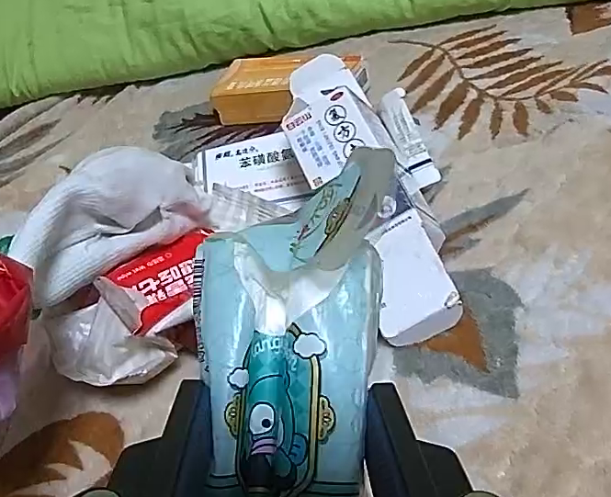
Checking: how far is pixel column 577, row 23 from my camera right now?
Roughly 36.5cm from the viewpoint.

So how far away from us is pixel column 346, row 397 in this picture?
I'd estimate 11.0cm.

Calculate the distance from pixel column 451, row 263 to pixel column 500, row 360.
Roughly 5.6cm.

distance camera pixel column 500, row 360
19.8cm from the camera.

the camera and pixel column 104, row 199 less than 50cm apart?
Yes

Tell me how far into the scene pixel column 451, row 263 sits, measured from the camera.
It's 24.1cm away.

